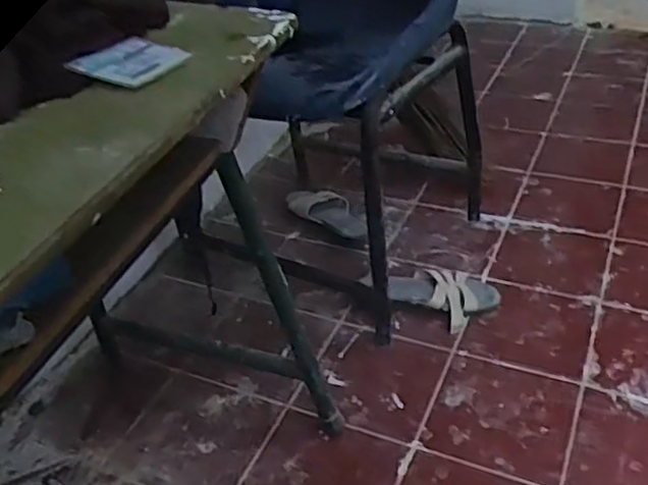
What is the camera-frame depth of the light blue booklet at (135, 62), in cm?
59.5
